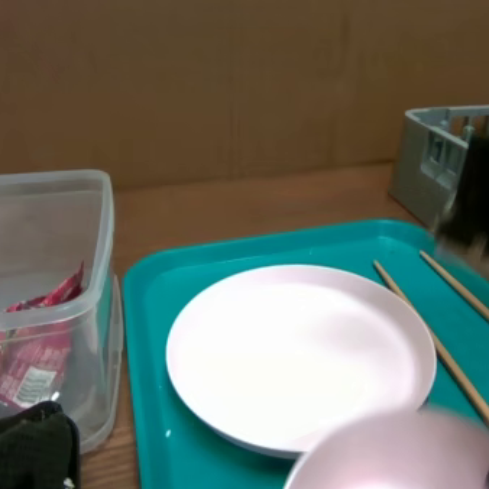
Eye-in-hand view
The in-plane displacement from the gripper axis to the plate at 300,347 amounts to 0.3 cm right and 13.9 cm down.
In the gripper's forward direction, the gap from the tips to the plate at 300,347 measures 21.5 cm.
